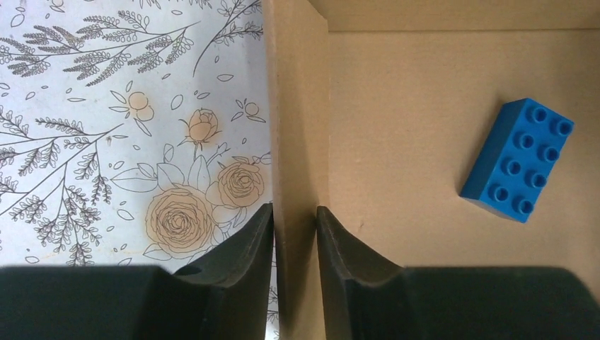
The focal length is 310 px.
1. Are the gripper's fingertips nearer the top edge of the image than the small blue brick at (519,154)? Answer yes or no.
No
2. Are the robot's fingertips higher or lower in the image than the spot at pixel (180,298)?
Higher
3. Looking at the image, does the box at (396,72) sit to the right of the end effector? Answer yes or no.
Yes
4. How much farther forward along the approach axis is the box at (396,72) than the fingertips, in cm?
Around 8.1 centimeters
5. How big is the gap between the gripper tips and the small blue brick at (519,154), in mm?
Around 131 millimeters
